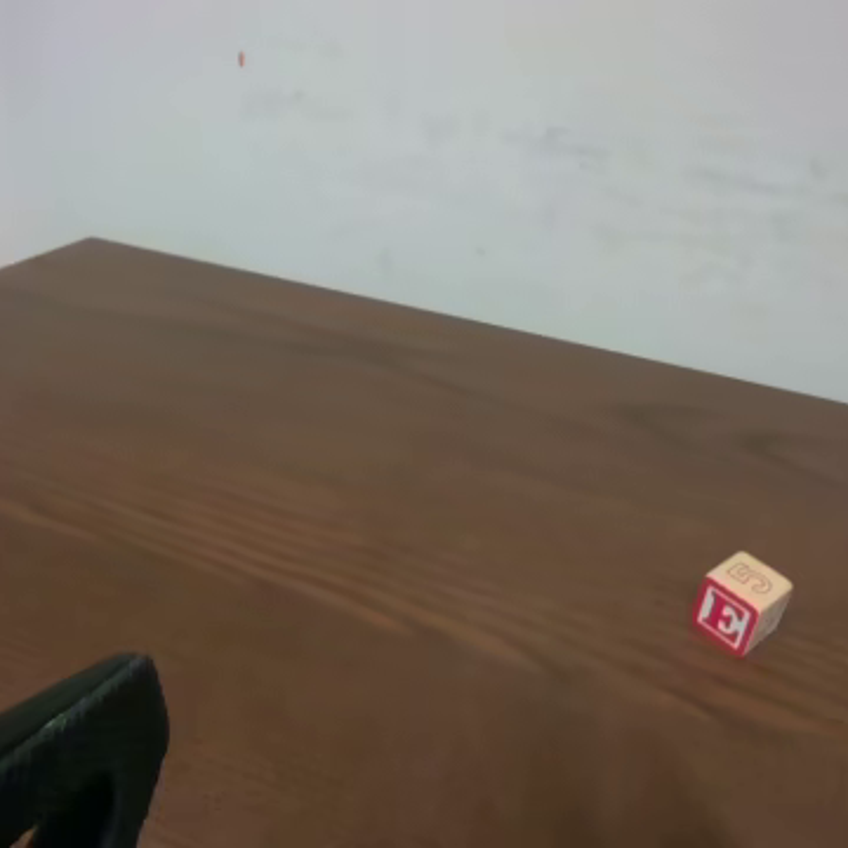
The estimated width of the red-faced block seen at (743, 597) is 3.6 cm.
